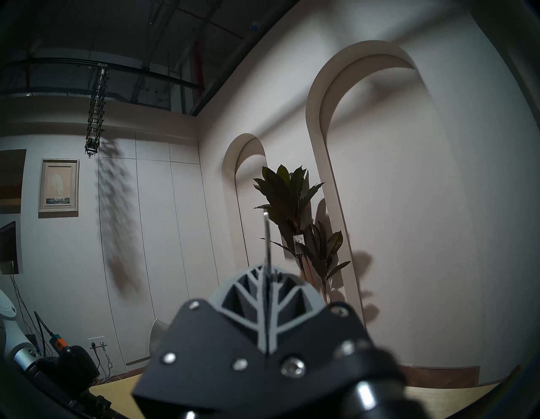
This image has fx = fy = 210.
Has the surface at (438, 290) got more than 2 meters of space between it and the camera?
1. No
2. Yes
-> 1. No
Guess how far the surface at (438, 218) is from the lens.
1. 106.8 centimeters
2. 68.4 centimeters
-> 1. 106.8 centimeters
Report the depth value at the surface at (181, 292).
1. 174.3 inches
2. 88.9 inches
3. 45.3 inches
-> 2. 88.9 inches
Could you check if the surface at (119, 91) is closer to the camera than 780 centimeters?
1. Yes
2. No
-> 1. Yes
